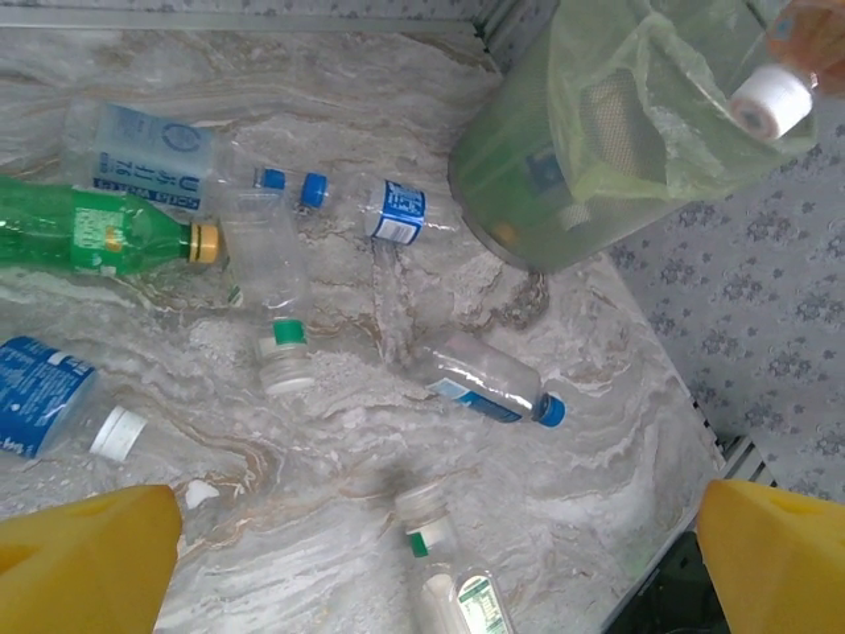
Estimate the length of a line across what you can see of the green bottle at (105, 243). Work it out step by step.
Physical span ≈ 5.6 cm
Endpoints: (103, 273), (111, 193)
Span in pixels = √((111 - 103)² + (273 - 193)²) = 80 px
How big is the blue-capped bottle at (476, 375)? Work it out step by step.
Physical span ≈ 16.3 cm
Endpoints: (418, 346), (563, 419)
Span in pixels = √((563 - 418)² + (419 - 346)²) = 162 px
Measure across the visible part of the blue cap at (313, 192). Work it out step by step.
Physical span ≈ 3.1 cm
Endpoints: (310, 206), (318, 173)
Span in pixels = √((318 - 310)² + (206 - 173)²) = 34 px
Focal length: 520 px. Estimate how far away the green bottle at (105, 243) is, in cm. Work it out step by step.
Depth = focal length × physical span / span in pixels = 520 × 5.6 / 80 = 36.4 cm
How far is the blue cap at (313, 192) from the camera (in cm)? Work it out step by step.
Depth = focal length × physical span / span in pixels = 520 × 3.1 / 34 = 47.4 cm
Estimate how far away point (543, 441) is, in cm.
54.2
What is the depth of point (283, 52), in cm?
56.1
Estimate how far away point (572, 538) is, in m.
0.517
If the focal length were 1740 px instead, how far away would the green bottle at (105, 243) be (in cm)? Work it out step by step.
Depth = focal length × physical span / span in pixels = 1740 × 5.6 / 80 = 121.8 cm
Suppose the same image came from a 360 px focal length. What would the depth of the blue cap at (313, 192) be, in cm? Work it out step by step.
Depth = focal length × physical span / span in pixels = 360 × 3.1 / 34 = 32.8 cm
